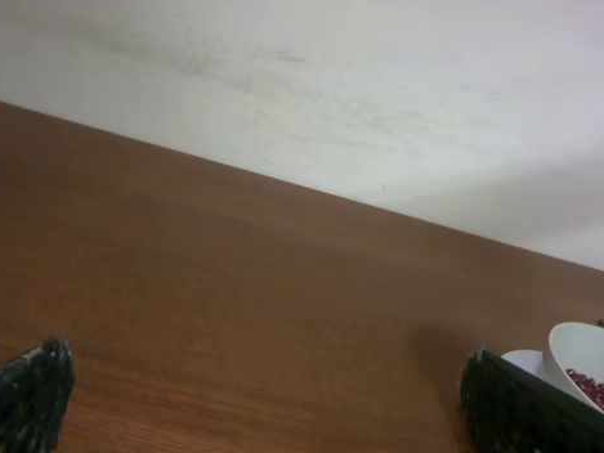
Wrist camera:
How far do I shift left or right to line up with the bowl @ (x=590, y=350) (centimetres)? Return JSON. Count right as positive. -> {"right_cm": 24.7}
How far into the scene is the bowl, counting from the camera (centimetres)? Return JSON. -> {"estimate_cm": 32.4}
